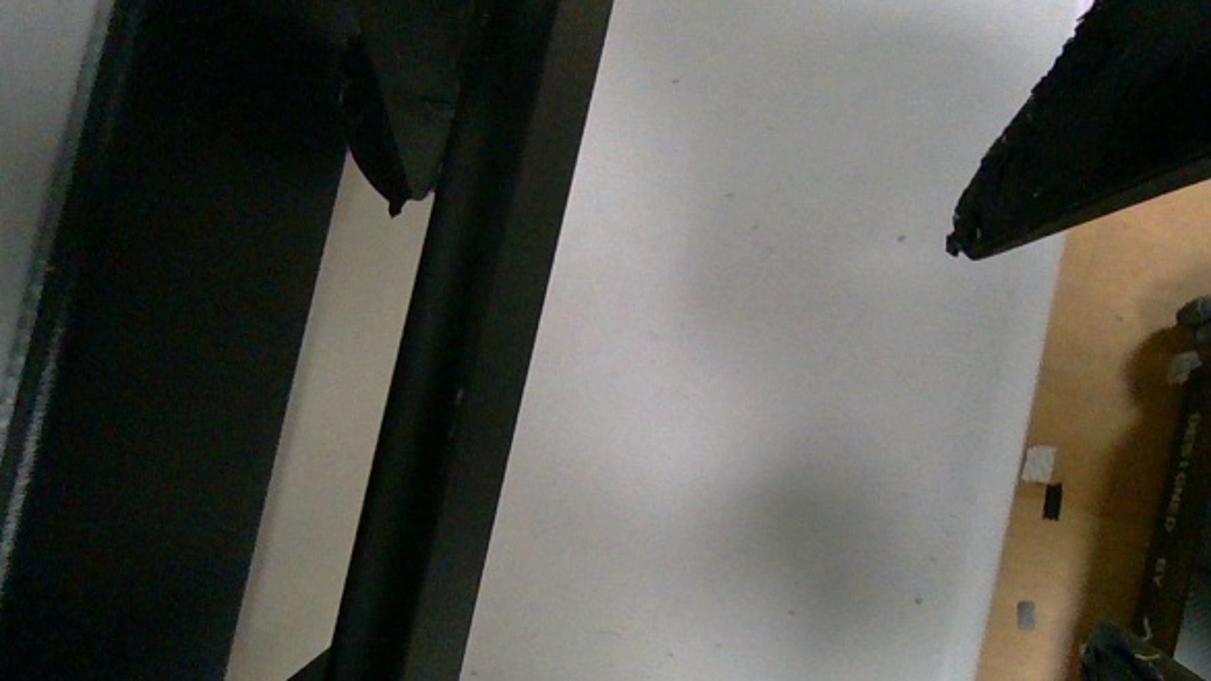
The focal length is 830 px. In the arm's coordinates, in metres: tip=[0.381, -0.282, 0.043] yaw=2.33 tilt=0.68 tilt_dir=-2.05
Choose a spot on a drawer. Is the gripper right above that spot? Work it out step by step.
Drawer: at (787, 551)
Spot straight below the gripper: (805, 570)
Gap right in the image ~ -0.005 m
Gap up in the image ~ 0.005 m
Image right, in the arm's axes = (cos(yaw), sin(yaw)) = (cos(2.33), sin(2.33)) = (-0.688, 0.725)
Image up, in the arm's axes = (-sin(yaw), cos(yaw)) = (-0.725, -0.688)
Move = gap right * image right + gap up * image up = -0.005 * (-0.688, 0.725) + 0.005 * (-0.725, -0.688) = (0.000, -0.007) m
Goal = tip + move = (0.381, -0.282) + (0.000, -0.007) = (0.381, -0.289) m
Distance to move = sqrt(0.000**2 + (-0.007)**2) = 0.007 m
Lined up (within 0.02 m)? 0.007 < 0.02, so yes
